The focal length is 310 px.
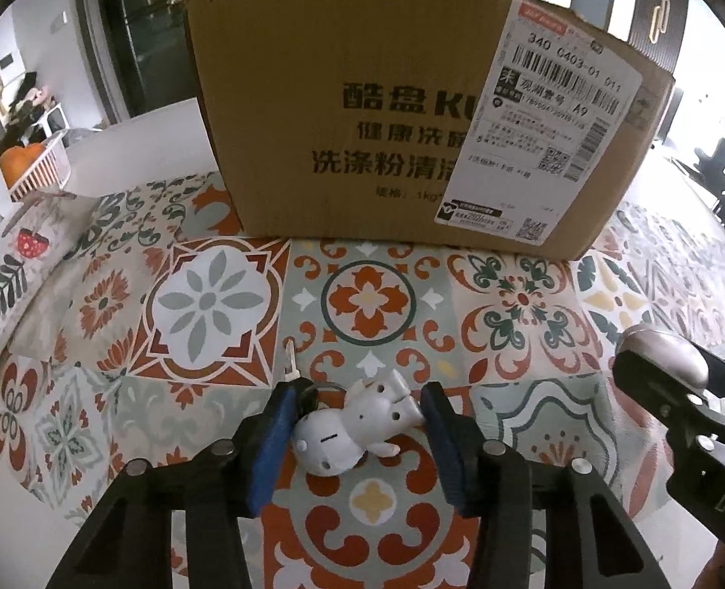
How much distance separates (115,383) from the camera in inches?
5.08

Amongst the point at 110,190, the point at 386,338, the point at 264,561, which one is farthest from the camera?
the point at 110,190

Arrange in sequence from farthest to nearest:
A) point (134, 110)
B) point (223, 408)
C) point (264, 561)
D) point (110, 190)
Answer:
1. point (134, 110)
2. point (110, 190)
3. point (223, 408)
4. point (264, 561)

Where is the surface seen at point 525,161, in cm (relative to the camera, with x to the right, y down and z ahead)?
(7.9, -6.6, 12.5)

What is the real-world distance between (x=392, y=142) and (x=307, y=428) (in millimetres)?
124

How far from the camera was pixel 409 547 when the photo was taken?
3.71 inches

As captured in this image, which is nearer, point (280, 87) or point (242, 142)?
point (280, 87)

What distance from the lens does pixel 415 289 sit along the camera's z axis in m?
0.17

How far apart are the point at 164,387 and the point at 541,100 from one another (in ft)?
0.74

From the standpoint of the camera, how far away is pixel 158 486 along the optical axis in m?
0.06

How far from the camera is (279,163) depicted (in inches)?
5.48

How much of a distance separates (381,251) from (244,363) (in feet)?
0.33

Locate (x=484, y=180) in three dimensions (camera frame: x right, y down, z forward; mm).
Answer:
(60, -57, 138)

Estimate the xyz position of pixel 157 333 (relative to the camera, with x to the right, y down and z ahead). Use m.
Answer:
(-0.119, 0.021, 0.149)

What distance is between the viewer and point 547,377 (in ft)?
0.45

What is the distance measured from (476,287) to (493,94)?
0.349 feet

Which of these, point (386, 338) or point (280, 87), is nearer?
point (280, 87)

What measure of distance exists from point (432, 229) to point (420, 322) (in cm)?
5.4

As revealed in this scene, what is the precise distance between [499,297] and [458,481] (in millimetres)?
122

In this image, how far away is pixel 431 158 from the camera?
13.2 cm

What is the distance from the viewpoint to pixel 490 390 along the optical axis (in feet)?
0.44

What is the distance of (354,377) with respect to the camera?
0.455ft

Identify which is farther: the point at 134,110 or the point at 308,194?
the point at 134,110
